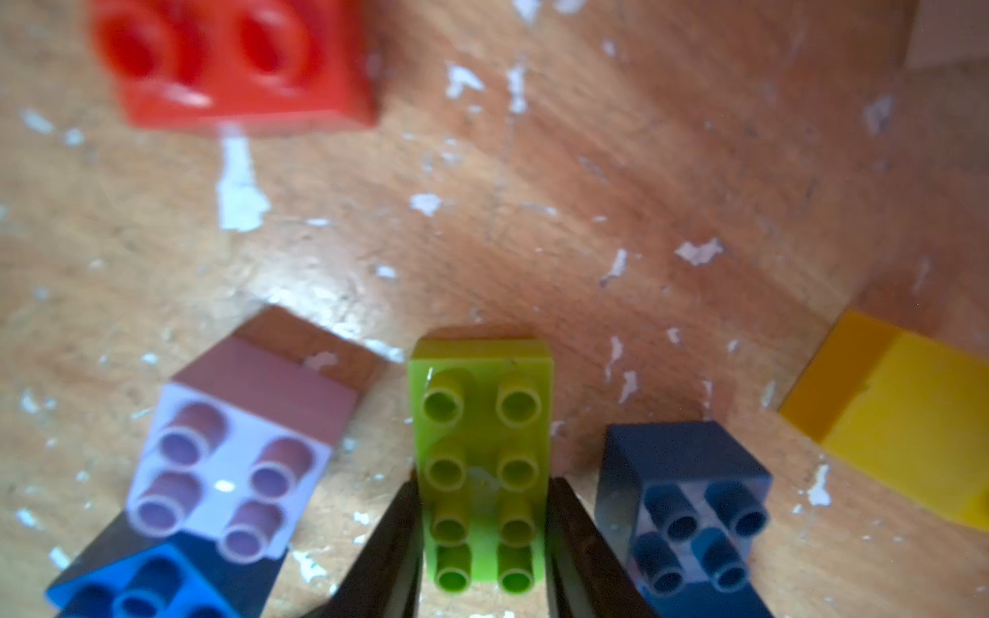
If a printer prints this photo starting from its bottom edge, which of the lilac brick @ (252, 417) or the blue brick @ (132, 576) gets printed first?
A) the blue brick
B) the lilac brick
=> A
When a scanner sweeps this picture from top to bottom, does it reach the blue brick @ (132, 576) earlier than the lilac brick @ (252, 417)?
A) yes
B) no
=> B
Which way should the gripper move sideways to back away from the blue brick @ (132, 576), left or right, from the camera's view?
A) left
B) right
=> B
